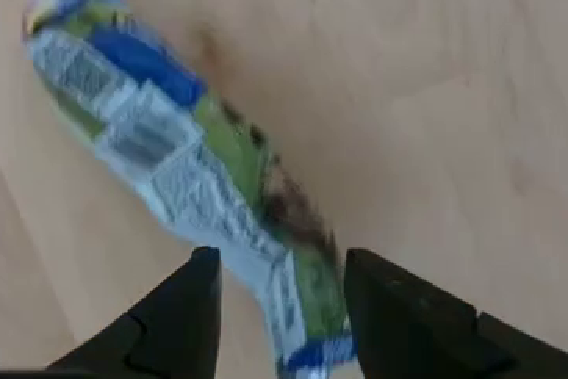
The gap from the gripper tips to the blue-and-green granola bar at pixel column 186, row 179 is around 3 centimetres.
